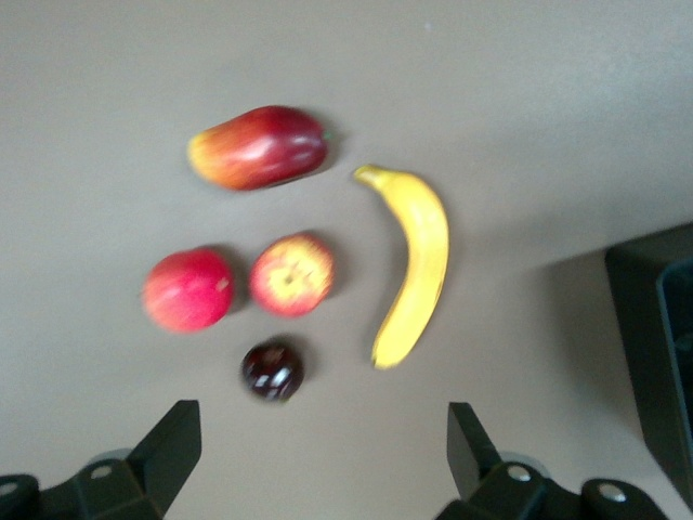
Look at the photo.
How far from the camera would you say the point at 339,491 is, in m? Approx. 0.474 m.
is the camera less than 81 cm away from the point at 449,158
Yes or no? Yes.
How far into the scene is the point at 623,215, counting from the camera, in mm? Approx. 380 mm.
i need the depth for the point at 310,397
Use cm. Approx. 45.0 cm.
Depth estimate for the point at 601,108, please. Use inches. Approx. 14.3 in.
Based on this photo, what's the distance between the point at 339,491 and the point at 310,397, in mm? Approx. 121 mm.
